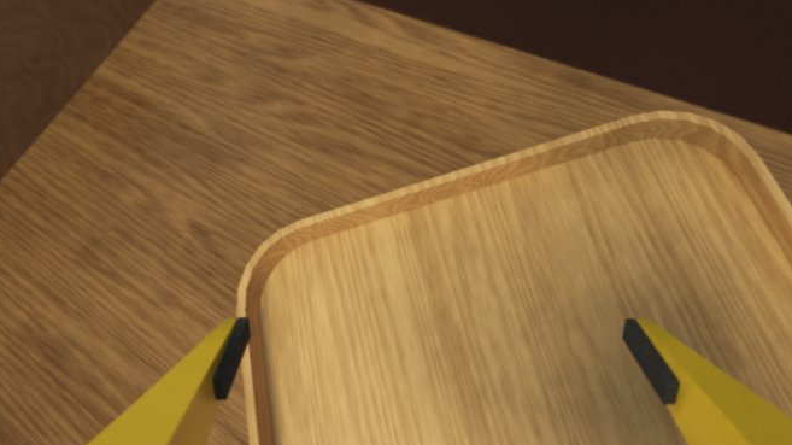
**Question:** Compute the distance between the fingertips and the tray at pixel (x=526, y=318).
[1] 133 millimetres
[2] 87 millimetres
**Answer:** [1] 133 millimetres

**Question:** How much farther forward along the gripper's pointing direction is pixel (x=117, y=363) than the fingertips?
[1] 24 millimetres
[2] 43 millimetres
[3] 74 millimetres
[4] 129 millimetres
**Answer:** [4] 129 millimetres

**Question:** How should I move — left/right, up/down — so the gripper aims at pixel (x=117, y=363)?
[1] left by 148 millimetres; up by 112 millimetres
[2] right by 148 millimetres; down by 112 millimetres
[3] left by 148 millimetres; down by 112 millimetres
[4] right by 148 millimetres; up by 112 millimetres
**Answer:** [3] left by 148 millimetres; down by 112 millimetres

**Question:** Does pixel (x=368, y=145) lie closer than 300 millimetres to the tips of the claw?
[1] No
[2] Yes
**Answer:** [2] Yes

